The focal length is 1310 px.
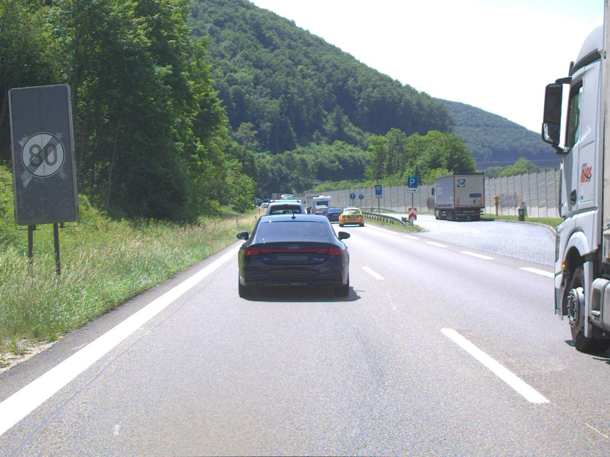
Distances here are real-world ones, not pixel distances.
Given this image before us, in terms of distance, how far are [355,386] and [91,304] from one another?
6.72m

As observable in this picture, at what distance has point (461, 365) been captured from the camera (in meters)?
12.8

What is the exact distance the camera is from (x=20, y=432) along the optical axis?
8701mm

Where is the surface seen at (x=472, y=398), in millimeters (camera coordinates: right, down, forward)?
(1352, 1359, 10562)

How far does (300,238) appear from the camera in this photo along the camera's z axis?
2094 centimetres

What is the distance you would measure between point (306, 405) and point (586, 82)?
19.6 ft

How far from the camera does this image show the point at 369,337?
49.6 ft

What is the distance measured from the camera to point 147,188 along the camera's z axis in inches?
2580

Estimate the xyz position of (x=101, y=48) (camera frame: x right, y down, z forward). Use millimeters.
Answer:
(-10243, -9003, 65433)

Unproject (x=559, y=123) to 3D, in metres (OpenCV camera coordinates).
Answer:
(2.75, -1.13, 14.20)

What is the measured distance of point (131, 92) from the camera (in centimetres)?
6388

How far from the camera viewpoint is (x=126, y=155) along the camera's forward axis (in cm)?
6504

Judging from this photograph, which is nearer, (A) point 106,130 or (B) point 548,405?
(B) point 548,405

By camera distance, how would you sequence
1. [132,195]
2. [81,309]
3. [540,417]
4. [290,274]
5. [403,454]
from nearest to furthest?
[403,454], [540,417], [81,309], [290,274], [132,195]

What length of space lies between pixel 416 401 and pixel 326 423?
1437 mm

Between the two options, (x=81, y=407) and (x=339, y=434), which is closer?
(x=339, y=434)

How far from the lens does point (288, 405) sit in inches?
395

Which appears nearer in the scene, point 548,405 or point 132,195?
point 548,405

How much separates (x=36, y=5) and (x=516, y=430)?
203ft

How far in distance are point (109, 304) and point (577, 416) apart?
9728 mm

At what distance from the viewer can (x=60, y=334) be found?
49.5 ft

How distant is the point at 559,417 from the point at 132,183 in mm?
56639

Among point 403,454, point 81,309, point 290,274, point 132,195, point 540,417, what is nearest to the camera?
point 403,454
